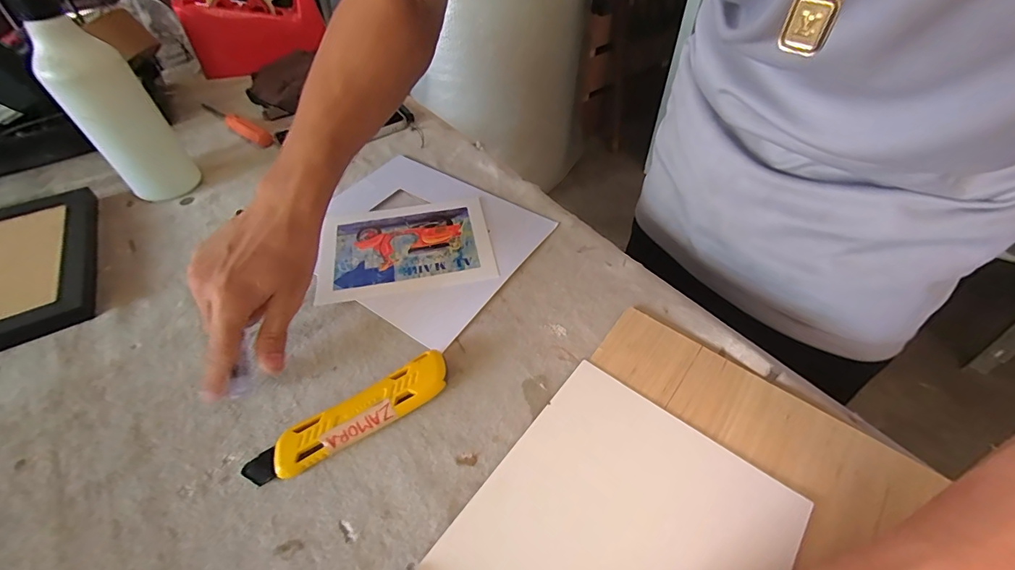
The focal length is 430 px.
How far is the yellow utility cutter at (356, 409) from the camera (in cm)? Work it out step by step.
Opposite edges: (246, 478), (446, 366)
True size parallel to the image plane ≈ 16.3 cm
Size in pixels = √((446 − 246)² + (478 − 366)²) = 229 px
Distance from the camera = focal length × true size ÷ size in pixels = 430 × 16.3 ÷ 229 = 30.6 cm
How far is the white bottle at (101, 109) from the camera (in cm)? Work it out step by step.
Opposite edges: (40, 21), (185, 195)
True size parallel to the image plane ≈ 23.5 cm
Size in pixels = √((185 − 40)² + (195 − 21)²) = 226 px
Distance from the camera = focal length × true size ÷ size in pixels = 430 × 23.5 ÷ 226 = 44.7 cm
